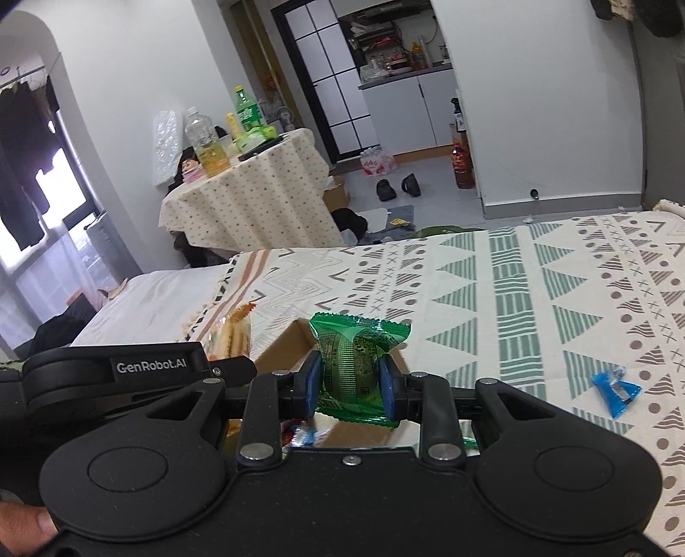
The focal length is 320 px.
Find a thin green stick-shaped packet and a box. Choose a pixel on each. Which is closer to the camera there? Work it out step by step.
Thin green stick-shaped packet: at (353, 343), depth ≈ 13.2 cm
Box: at (291, 348), depth ≈ 37.9 cm
Comparison: 13.2 < 37.9
Closer to the camera: thin green stick-shaped packet
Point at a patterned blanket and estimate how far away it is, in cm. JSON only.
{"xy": [543, 306], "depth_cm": 37.6}
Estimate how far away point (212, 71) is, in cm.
129.6
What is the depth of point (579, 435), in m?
0.051
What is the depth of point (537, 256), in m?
0.460
